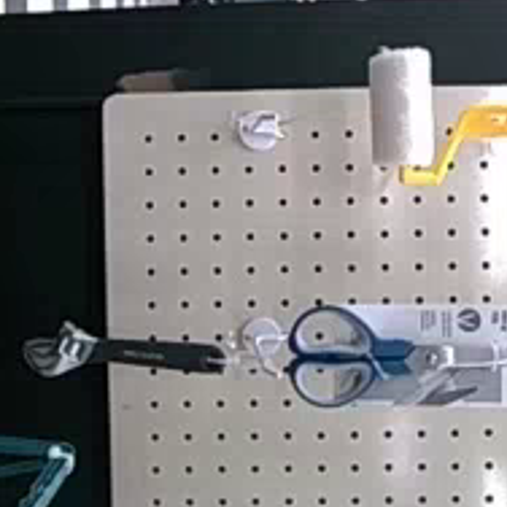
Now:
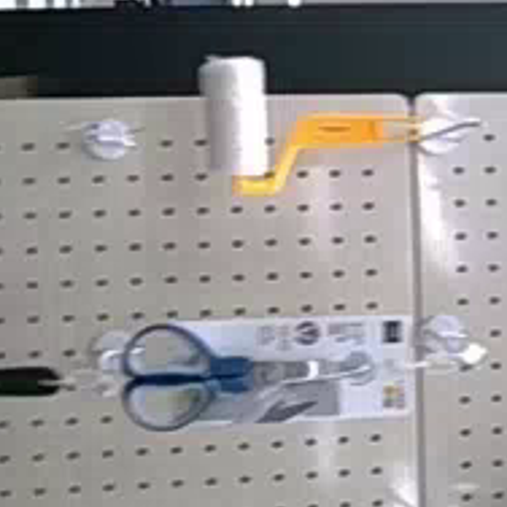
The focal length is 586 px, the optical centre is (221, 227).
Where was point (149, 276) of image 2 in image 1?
[300, 264]
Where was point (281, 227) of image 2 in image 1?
[433, 218]
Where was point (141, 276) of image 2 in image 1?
[292, 264]
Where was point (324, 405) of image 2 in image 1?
[486, 392]
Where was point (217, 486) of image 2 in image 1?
[365, 472]
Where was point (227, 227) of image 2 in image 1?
[378, 217]
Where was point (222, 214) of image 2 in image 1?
[373, 204]
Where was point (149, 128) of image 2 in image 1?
[299, 119]
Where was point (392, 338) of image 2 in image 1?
out of view
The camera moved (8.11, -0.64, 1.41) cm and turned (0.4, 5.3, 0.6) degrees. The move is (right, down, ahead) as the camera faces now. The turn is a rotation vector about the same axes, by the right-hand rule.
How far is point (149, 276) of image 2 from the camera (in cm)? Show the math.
Same point in image 1: (300, 264)
Lens distortion: small
With the camera's turn undone = (300, 264) rotated by (-0.4, -5.3, -0.6) degrees = (246, 267)
Shift in x = 246 − 149 = 97 px
Pixels from centre = 246 − 221 = 25 px
Depth = (focal length × move right − pixels from centre × move ahead) / shift = (586 × 8.11 − 25 × 1.41) / 97 = (4752.46 − 35.25) / 97 = 4717.21 / 97 = 48.6 cm
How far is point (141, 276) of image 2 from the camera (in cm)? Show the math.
Same point in image 1: (292, 264)
Lens distortion: small
With the camera's turn undone = (292, 264) rotated by (-0.4, -5.3, -0.6) degrees = (238, 267)
Shift in x = 238 − 141 = 97 px
Pixels from centre = 238 − 221 = 17 px
Depth = (focal length × move right − pixels from centre × move ahead) / shift = (586 × 8.11 − 17 × 1.41) / 97 = (4752.46 − 23.97) / 97 = 4728.49 / 97 = 48.7 cm
